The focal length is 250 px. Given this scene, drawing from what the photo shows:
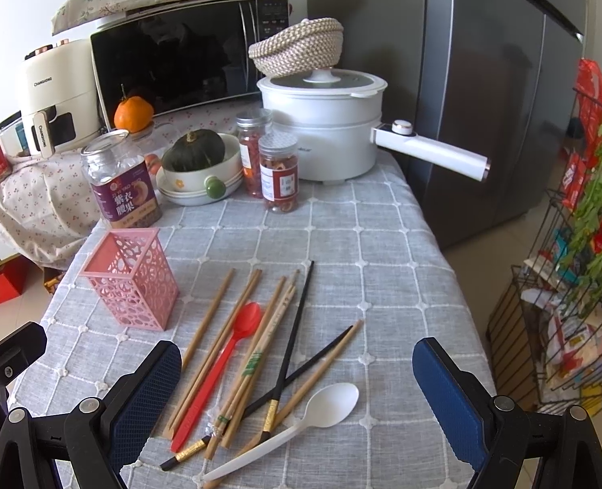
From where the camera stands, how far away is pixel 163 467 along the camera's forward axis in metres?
0.190

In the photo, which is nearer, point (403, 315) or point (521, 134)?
point (403, 315)

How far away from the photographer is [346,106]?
43.3 centimetres

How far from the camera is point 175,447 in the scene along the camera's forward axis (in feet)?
0.689

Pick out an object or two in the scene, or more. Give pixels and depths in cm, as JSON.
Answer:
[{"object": "white spoon", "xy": [332, 406], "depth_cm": 23.8}, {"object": "red spoon", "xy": [222, 366], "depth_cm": 27.8}]

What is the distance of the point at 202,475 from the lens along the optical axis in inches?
7.55

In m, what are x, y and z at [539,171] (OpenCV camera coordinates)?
(0.958, -0.303, 0.872)

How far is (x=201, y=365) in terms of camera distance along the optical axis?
0.280 metres

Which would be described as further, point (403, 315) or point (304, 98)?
point (304, 98)

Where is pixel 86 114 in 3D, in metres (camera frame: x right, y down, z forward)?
(-0.539, -0.334, 0.548)

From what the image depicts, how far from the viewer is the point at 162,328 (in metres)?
0.310

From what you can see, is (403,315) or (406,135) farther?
(406,135)

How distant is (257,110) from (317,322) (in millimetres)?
345

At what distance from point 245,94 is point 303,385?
2.116ft

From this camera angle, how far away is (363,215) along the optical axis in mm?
470

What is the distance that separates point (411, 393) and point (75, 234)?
823 millimetres

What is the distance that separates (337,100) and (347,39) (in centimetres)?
40.9

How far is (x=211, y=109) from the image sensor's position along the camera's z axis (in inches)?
26.24
